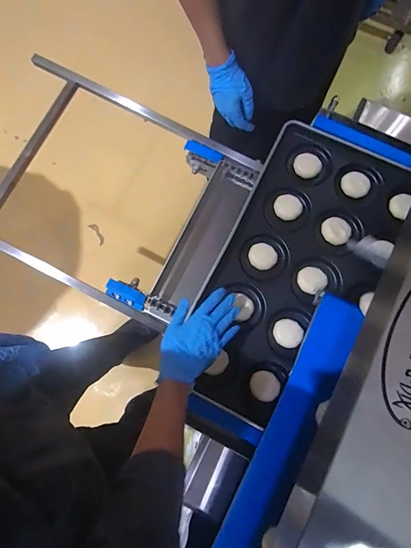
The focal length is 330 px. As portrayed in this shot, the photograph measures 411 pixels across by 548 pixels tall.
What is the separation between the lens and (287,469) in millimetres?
535

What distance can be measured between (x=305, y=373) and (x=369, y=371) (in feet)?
0.708

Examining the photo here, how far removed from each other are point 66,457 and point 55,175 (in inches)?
54.43

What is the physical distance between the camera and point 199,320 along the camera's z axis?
567 millimetres

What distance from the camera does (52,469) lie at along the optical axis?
410 millimetres

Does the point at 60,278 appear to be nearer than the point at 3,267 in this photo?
Yes

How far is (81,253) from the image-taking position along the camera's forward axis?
4.551 ft

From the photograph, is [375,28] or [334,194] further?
[375,28]

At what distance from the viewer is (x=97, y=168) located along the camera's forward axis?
58.83 inches

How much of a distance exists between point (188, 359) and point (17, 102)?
1.636m

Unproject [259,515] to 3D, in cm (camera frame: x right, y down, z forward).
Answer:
(8.7, 39.0, 53.1)

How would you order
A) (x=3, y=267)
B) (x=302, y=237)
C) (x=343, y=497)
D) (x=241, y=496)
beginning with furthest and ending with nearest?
(x=3, y=267), (x=302, y=237), (x=241, y=496), (x=343, y=497)

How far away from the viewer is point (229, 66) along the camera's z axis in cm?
61.2

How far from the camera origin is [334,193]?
700 mm

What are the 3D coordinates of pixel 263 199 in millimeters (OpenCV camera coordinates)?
(124, -158, 700)

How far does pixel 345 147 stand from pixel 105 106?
1111 millimetres

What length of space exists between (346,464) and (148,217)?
1.247m

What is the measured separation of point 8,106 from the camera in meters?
1.549

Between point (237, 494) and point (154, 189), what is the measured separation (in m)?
1.195

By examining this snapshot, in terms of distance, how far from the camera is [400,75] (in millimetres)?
1616

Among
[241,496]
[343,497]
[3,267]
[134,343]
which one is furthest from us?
[3,267]

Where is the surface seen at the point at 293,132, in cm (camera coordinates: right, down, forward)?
(19.0, -30.4, 70.7)

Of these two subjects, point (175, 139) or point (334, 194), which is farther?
point (175, 139)
